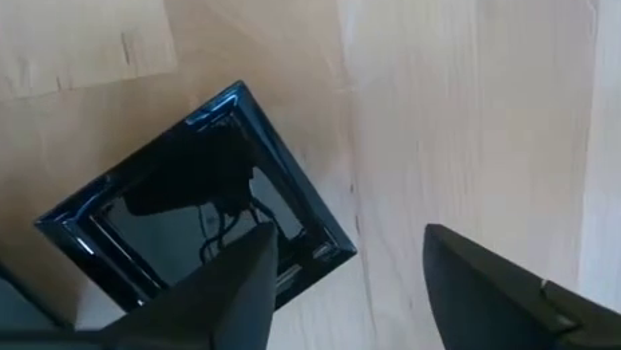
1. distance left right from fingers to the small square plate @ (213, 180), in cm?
3.5 cm left, more or less.
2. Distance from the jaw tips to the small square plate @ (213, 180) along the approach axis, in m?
Around 0.005 m to go.
